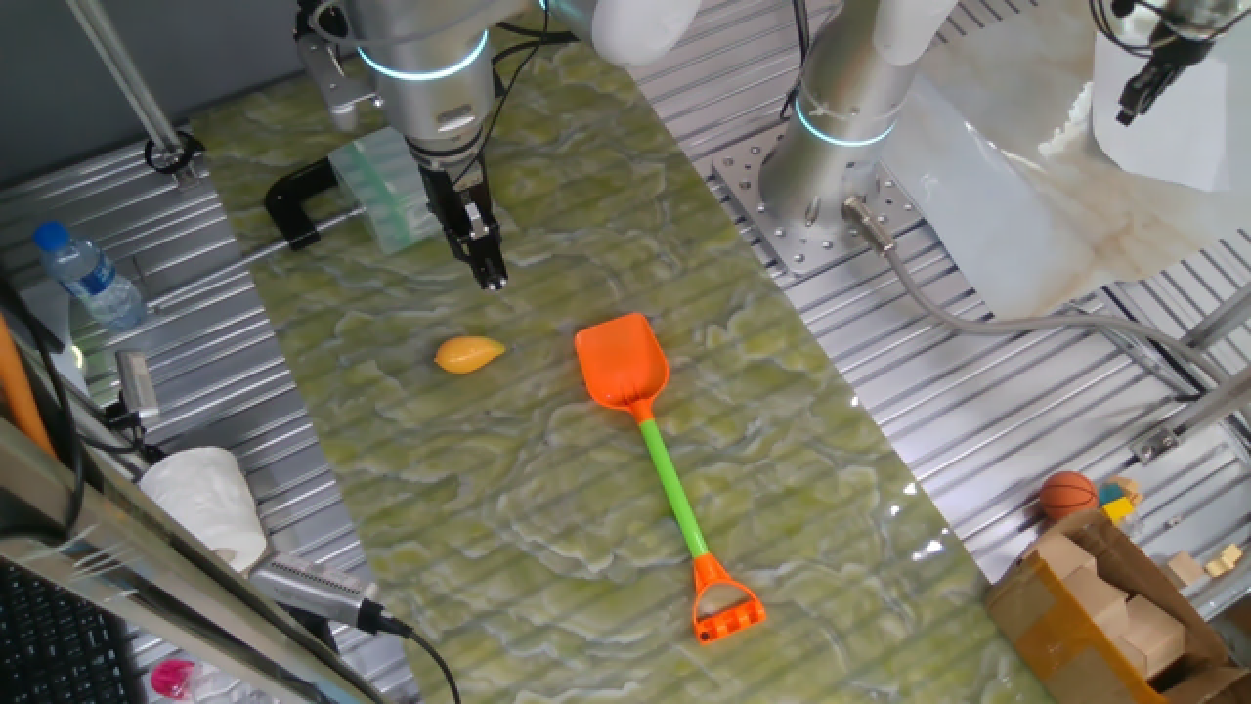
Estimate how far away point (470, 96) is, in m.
0.717
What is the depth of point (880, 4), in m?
0.890
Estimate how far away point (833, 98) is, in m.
1.029
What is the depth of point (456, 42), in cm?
66.2
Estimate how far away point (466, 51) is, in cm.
67.8
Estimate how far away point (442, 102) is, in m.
0.705
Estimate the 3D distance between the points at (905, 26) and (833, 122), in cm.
16.3
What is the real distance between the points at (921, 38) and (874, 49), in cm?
5.1
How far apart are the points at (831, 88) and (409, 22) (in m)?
0.553
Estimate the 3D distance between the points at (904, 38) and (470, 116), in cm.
47.5
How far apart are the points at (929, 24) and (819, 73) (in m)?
0.132
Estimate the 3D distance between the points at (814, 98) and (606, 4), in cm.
50.4
